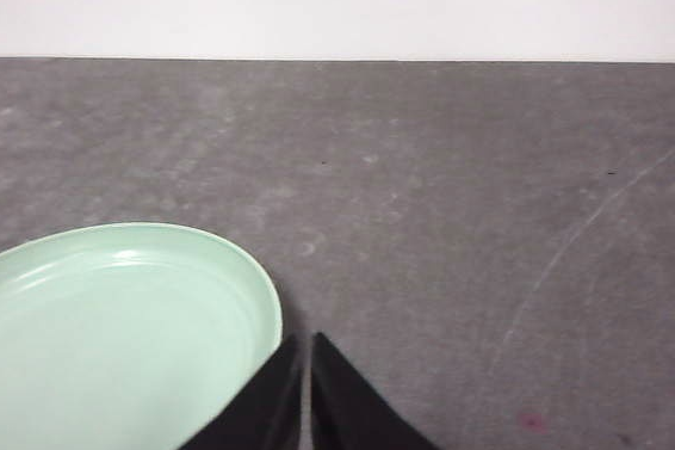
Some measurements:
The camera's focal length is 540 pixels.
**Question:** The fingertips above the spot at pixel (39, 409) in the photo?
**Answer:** yes

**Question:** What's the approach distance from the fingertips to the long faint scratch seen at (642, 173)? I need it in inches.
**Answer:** 12.2 in

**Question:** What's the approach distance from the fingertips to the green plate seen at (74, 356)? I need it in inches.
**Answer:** 5.4 in

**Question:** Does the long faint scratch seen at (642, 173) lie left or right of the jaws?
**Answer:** right

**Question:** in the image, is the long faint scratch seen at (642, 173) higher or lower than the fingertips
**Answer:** higher

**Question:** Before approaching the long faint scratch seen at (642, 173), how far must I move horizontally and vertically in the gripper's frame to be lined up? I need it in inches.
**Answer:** right: 10.6 in, down: 1.8 in

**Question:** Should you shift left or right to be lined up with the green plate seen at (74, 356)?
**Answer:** left

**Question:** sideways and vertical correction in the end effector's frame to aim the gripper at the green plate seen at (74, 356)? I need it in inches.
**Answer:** left: 4.8 in, down: 3.8 in

